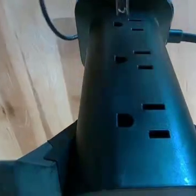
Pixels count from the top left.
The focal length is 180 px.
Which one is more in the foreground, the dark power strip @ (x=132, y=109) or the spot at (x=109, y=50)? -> I'd say the dark power strip @ (x=132, y=109).
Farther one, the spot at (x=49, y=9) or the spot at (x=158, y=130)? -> I think the spot at (x=49, y=9).
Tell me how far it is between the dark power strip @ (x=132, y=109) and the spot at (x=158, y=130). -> About 1.3cm apart.
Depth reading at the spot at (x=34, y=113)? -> 24.5cm from the camera.
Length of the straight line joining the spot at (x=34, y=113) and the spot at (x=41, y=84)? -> About 4.4cm.
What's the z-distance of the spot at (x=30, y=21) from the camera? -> It's about 19.9cm away.
